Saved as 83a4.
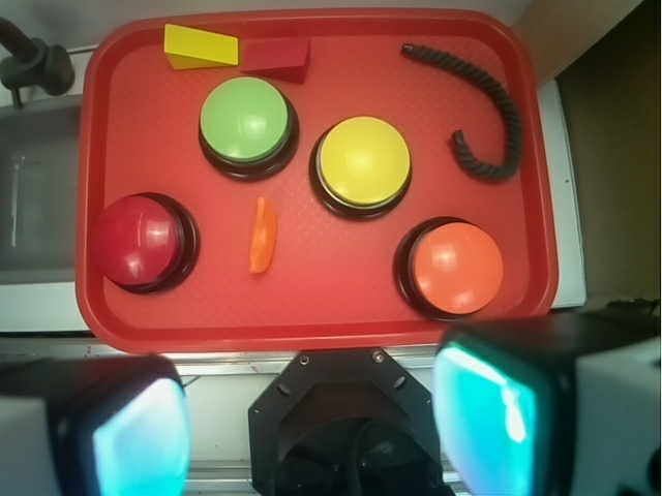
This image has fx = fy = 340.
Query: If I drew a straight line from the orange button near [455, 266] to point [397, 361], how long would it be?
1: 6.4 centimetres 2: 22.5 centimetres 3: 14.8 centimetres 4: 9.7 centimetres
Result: 4
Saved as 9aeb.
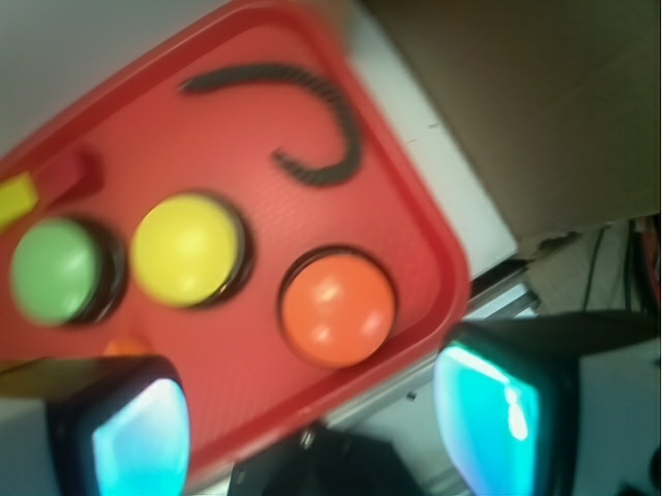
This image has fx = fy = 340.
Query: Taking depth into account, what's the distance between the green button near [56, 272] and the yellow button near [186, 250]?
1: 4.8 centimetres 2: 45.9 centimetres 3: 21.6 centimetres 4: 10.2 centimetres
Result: 4
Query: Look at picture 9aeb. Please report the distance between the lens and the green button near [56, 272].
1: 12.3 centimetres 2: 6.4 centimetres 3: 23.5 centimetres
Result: 3
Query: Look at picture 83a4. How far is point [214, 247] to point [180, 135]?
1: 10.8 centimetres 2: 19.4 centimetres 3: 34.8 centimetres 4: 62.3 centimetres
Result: 1
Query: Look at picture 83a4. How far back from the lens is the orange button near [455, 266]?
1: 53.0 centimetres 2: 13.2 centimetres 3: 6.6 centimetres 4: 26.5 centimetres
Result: 4
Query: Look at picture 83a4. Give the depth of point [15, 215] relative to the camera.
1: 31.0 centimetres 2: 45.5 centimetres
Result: 1
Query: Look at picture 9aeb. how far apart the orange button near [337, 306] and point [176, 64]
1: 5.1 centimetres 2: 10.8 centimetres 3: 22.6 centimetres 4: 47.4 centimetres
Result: 3
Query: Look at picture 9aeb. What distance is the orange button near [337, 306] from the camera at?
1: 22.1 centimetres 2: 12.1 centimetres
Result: 1
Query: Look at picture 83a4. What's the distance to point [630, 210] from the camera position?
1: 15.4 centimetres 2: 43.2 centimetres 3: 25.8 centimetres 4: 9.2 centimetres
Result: 3
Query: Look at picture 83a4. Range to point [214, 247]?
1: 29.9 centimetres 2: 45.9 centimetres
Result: 1
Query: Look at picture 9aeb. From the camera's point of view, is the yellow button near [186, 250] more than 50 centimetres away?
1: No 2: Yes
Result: 1
